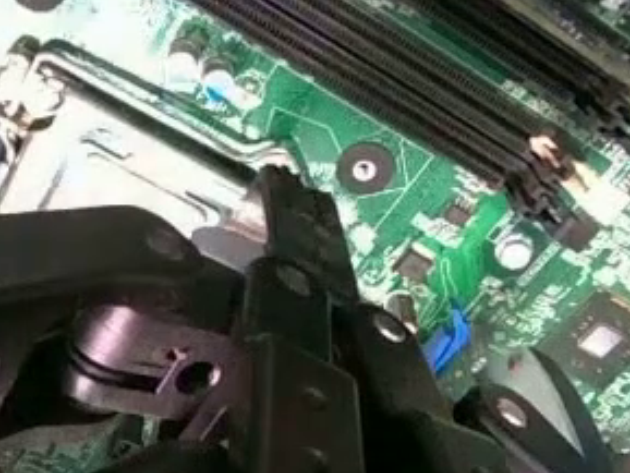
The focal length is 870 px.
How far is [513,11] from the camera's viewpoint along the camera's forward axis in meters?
0.167

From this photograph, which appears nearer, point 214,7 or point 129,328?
point 129,328

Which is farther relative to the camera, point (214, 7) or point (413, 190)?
point (413, 190)

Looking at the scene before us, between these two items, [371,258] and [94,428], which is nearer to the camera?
[94,428]

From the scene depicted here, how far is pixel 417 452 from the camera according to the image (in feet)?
0.324

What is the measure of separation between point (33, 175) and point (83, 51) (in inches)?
1.13

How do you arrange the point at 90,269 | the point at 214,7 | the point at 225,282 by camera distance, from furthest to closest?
the point at 214,7 → the point at 225,282 → the point at 90,269

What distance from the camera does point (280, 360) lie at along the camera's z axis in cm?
9.7

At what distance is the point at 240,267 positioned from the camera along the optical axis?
13.0 cm

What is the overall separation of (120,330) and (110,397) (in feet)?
0.033

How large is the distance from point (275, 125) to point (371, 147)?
0.020 m

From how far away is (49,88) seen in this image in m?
0.171

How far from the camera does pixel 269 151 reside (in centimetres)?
18.3

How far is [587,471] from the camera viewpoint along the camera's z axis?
11.9 centimetres

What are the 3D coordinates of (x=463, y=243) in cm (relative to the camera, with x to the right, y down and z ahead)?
(3.2, 0.2, 19.5)

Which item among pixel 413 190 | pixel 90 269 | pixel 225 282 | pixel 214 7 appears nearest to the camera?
pixel 90 269

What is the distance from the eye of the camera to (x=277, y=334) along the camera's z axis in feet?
0.348

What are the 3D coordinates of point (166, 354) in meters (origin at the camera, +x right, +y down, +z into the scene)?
(-0.020, 0.015, 0.111)

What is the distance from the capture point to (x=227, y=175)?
182mm

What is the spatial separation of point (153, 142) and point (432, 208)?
0.061m

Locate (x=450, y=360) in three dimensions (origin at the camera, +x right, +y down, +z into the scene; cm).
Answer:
(2.9, 2.7, 19.1)

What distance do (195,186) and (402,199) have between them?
0.146 feet
